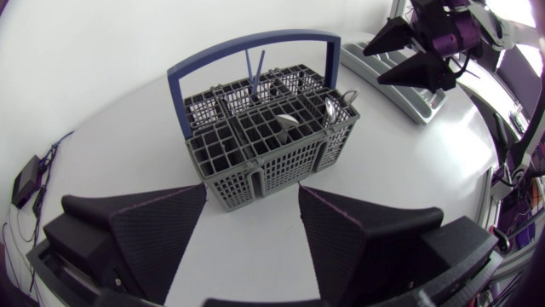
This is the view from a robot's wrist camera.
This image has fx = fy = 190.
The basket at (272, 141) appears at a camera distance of 227 millimetres.
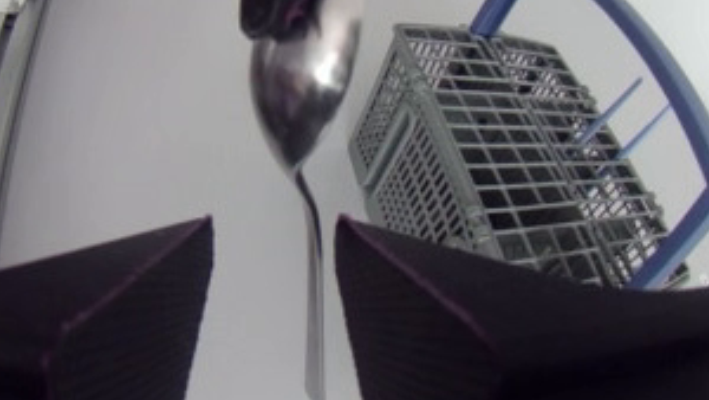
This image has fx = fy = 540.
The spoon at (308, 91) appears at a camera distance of 80 millimetres.
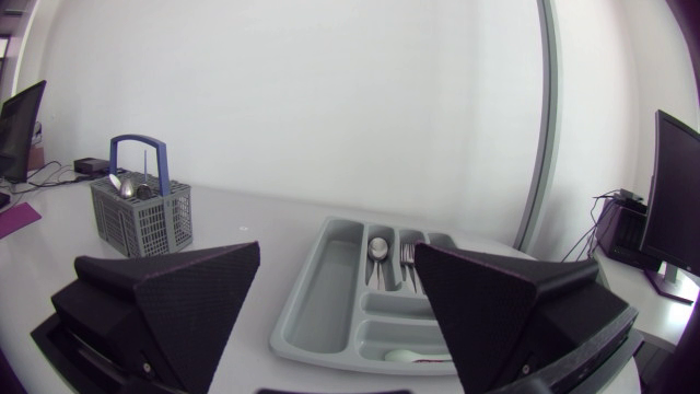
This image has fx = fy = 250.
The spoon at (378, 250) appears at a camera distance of 494 millimetres.
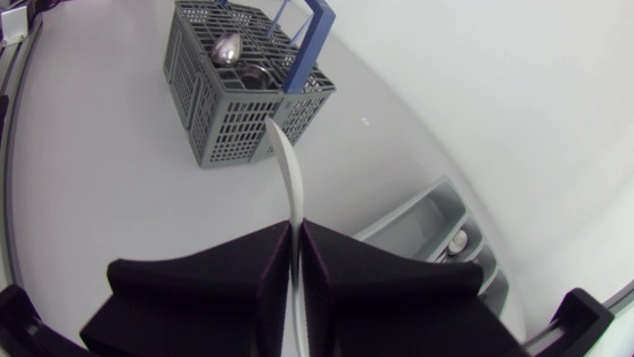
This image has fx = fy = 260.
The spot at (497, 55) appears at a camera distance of 506 millimetres.
